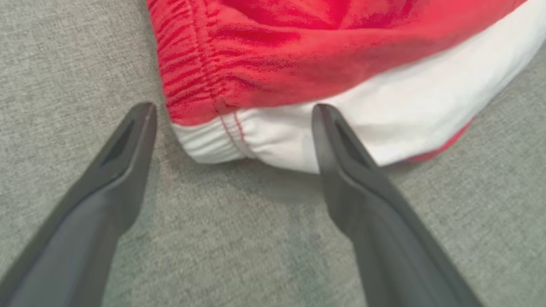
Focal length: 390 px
If you stretched a string from the point at 470,155 straight to the point at 273,196, how long would it be? Measure in metres.
0.079 m
Estimate how far from the lens the point at 451,87 is. Measure in metres.
0.153 m
Camera-wise, the point at 60,21 or the point at 144,247, which is closer?
the point at 144,247
Need depth of the point at 514,147 from the camera. Measure in metres.
0.161 m
Quick one: depth of the point at 470,155? Measure in metres.
0.152 m
